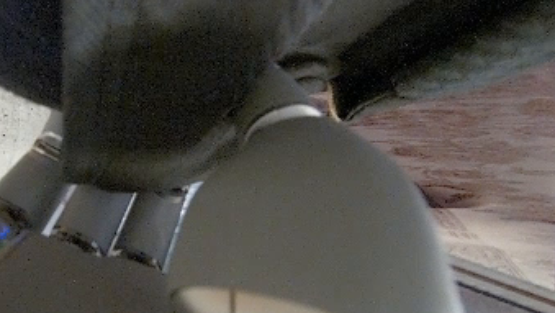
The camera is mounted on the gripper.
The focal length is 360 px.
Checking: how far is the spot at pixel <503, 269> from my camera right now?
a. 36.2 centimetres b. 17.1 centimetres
a
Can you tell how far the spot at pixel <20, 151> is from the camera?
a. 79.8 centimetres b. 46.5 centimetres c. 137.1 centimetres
b
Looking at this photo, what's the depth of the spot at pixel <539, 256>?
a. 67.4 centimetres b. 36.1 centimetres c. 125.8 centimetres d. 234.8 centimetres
b
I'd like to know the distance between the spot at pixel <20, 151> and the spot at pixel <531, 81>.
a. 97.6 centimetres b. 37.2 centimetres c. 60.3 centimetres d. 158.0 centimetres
c
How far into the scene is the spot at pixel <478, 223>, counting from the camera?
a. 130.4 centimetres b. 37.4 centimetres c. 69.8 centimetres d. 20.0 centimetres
b
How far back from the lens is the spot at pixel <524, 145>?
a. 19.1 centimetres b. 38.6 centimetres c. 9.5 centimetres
b
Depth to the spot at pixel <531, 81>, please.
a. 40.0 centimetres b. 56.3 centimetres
a
